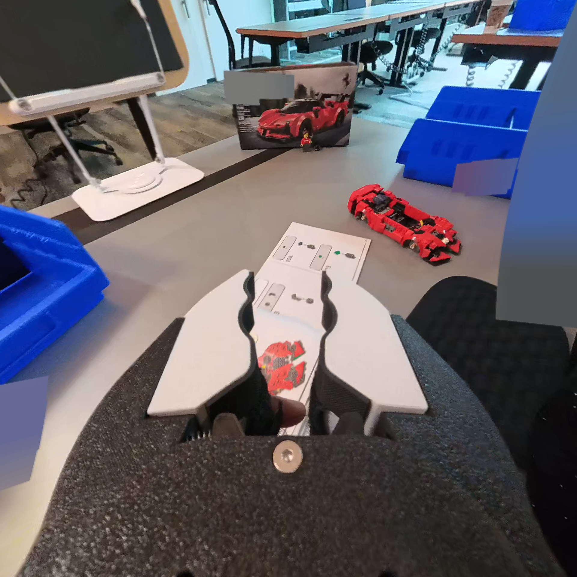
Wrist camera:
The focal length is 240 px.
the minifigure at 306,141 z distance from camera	21.8in
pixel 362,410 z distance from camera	2.6in
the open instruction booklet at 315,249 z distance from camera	13.8in
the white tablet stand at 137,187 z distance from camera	18.9in
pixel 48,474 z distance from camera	7.6in
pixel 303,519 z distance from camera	1.6in
